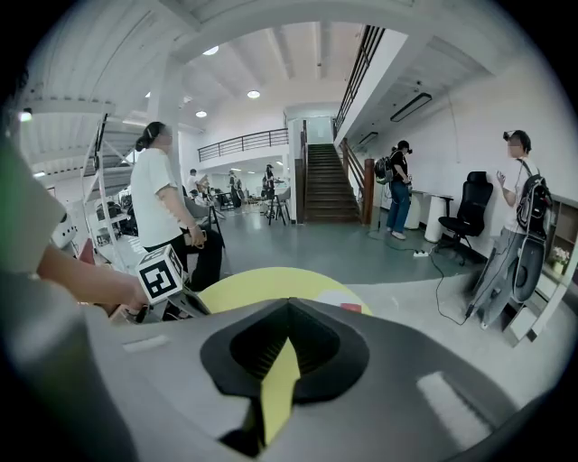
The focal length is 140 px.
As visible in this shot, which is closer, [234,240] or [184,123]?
[234,240]

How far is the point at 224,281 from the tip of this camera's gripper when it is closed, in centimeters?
50.8

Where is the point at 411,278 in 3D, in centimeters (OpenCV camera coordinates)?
(112.3, 42.4, 97.1)

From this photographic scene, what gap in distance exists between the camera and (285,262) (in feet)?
4.75

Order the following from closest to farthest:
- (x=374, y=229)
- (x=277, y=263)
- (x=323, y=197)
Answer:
(x=277, y=263), (x=374, y=229), (x=323, y=197)

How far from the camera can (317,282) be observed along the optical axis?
0.50 m

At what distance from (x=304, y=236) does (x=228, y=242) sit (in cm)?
122.1

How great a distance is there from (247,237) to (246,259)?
29.24 inches

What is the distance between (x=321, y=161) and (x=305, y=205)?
234.1cm

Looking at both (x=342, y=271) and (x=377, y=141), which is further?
(x=377, y=141)

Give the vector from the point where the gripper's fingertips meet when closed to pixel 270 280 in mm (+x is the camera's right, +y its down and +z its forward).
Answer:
(-68, 142, 429)

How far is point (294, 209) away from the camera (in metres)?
2.71

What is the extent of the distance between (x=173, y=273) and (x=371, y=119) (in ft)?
14.72

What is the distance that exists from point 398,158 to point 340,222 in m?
1.59

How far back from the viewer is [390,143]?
2.86 m

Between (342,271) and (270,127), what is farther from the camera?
(270,127)

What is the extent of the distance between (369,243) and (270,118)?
716.2 centimetres

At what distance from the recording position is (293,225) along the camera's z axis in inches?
107.71

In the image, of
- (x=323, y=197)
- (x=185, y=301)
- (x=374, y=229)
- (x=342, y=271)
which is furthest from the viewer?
(x=323, y=197)

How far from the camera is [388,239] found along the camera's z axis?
180.4 centimetres

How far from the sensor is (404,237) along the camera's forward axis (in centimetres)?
177.4

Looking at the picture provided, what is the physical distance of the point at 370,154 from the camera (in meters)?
4.15

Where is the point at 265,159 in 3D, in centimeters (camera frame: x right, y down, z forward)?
(-118.9, -363.3, 625.3)

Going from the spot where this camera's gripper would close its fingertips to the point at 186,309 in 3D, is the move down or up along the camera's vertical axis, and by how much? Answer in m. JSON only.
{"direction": "down", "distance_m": 0.091}

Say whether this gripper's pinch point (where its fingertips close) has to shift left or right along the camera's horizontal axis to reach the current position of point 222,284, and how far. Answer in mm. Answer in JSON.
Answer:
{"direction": "left", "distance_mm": 261}

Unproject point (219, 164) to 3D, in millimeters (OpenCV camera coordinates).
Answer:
(-3631, -3564, 6309)

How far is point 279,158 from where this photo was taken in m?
6.25
